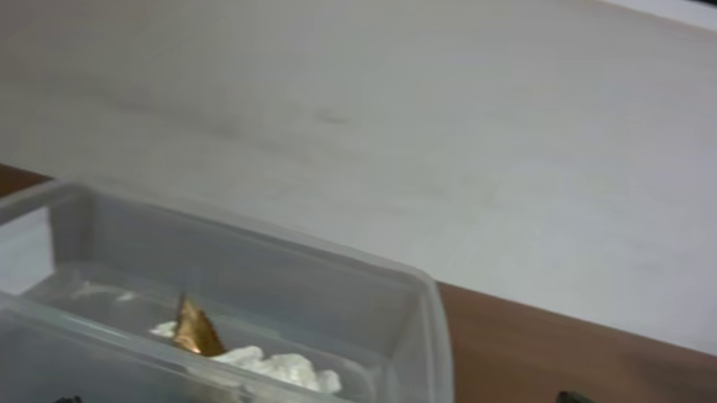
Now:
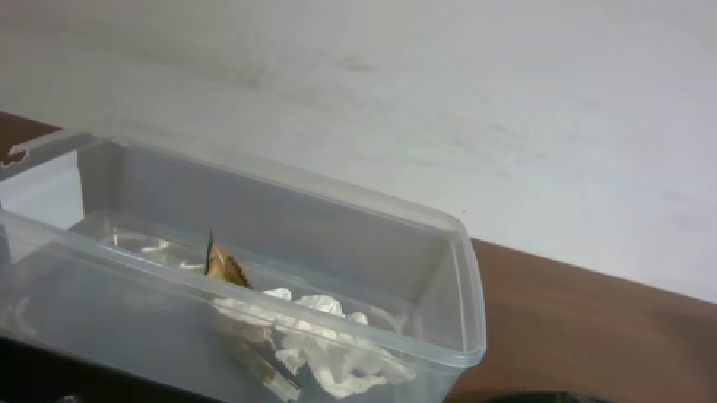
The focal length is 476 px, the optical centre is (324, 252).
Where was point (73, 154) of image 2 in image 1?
[44, 209]
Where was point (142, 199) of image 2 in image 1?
[114, 251]
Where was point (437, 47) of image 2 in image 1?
[409, 102]
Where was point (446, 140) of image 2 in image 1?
[419, 190]
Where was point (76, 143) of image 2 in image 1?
[47, 200]
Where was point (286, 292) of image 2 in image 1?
[257, 350]
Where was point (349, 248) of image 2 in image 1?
[322, 302]
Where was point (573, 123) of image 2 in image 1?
[540, 175]
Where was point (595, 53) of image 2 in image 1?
[558, 110]
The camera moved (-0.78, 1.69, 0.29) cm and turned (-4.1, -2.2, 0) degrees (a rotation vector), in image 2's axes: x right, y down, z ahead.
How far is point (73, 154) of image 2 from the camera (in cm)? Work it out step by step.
In image 1: (44, 209)
Lens distortion: small
Without the rotation = (44, 209) rotated by (4.1, 2.2, 0) degrees = (66, 176)
Shift in y = 176 - 154 = 22 px
Pixels from centre = 176 - 252 = -76 px
Depth = (focal length * move down - pixels from centre * move ahead) / shift = (476 * 1.69 - (-76) * 0.29) / 22 = (804.44 - (-22.04)) / 22 = 826.48 / 22 = 37.6 cm
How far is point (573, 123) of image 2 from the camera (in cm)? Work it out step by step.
In image 1: (540, 175)
Lens distortion: small
Without the rotation = (540, 175) rotated by (4.1, 2.2, 0) degrees = (566, 138)
Shift in y = 138 - 123 = 15 px
Pixels from centre = 138 - 252 = -114 px
Depth = (focal length * move down - pixels from centre * move ahead) / shift = (476 * 1.69 - (-114) * 0.29) / 15 = (804.44 - (-33.06)) / 15 = 837.5 / 15 = 55.8 cm
